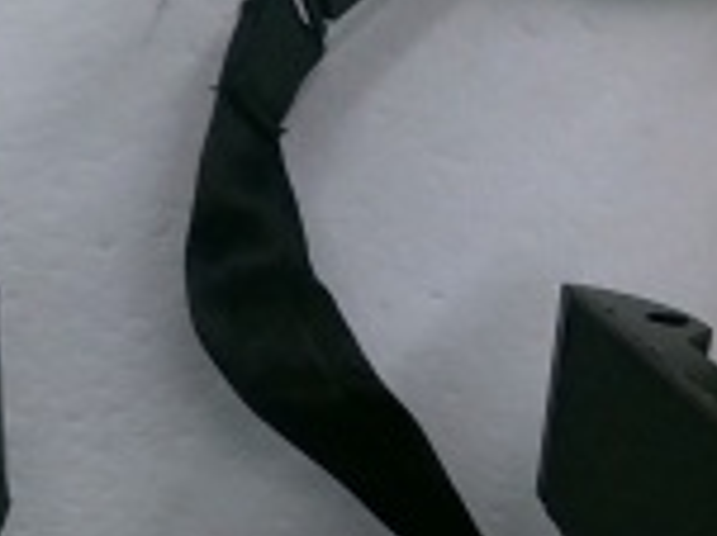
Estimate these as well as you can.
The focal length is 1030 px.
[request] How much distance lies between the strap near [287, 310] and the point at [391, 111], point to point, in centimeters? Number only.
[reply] 3.4
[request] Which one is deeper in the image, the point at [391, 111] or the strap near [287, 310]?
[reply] point at [391, 111]
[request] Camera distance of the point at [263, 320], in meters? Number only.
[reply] 0.110
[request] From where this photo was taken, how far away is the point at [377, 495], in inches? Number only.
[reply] 4.4
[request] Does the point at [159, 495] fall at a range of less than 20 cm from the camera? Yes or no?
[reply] yes
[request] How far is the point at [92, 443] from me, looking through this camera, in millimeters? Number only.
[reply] 120
